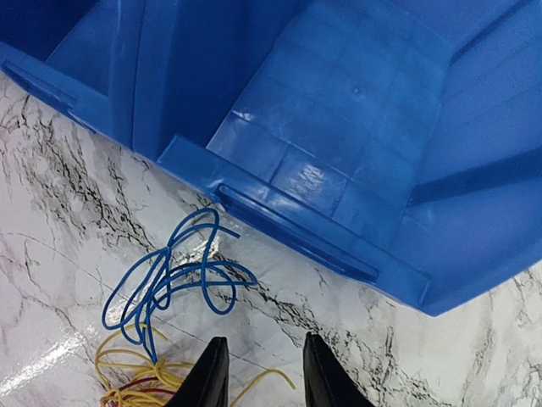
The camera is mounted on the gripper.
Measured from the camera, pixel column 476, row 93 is 14.0 centimetres away.
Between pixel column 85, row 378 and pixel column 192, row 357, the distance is 7.7 centimetres.
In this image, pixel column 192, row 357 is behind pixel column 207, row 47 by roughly 5.7 centimetres.
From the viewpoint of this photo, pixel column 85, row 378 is 14.0 centimetres away.
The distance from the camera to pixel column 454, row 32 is 18.5 centimetres.
